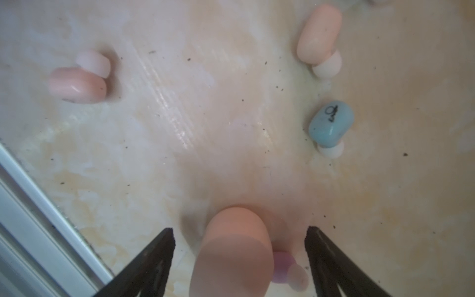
If you slide a sheet of paper up over the printed photo from its bottom edge, which of the lilac earbud at pixel column 283, row 264 or the blue earbud at pixel column 331, row 126 gets hidden first? Answer in JSON.
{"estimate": "the lilac earbud"}

From the camera's view, which way, left or right, would the blue earbud at pixel column 331, row 126 need to slide to meet the gripper? Answer in JSON.
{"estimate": "left"}

If I tell the robot to shift its gripper leftward in the camera frame, will that help it reach the blue earbud at pixel column 331, row 126? Answer in JSON.
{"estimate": "no"}

If you swept your eyes up from the bottom edge of the picture, which of the lilac earbud at pixel column 283, row 264 or the blue earbud at pixel column 331, row 126 would you come to first? Answer in JSON.
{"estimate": "the lilac earbud"}

